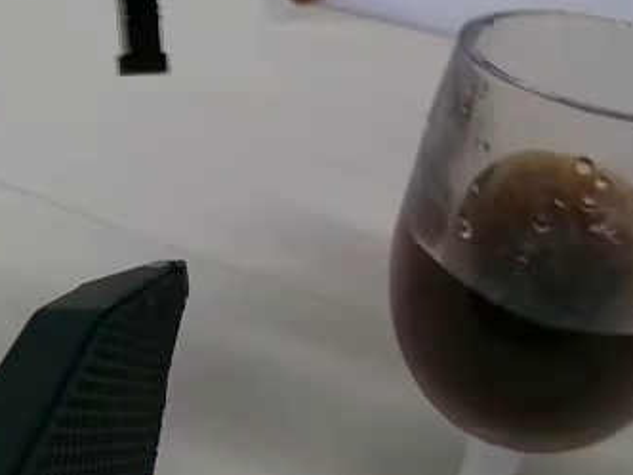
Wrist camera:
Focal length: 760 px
Query: Checking: how far is pixel (479, 250) from my camera right now? In inches, please.
Result: About 5.9 inches
Query: Distance from pixel (479, 250) to pixel (90, 296)? In inches, please.
Result: About 3.5 inches
Query: Determine whether pixel (29, 392) is positioned at a distance of less than 4 inches from the camera. Answer yes or no.
Result: Yes
Query: Tell me the distance between the camera and pixel (161, 308). In inches, please.
Result: About 3.7 inches
Query: Estimate the distance between the camera and pixel (546, 247). In inches, please.
Result: About 5.6 inches
Query: Could you estimate how far pixel (513, 424) is from the camera? In inches, please.
Result: About 6.4 inches
Query: Relative to the camera, is pixel (90, 296) farther off than pixel (599, 334)? Answer yes or no.
Result: No
Query: What distance is there between pixel (599, 334) and pixel (29, 392)? In inches, please.
Result: About 4.4 inches
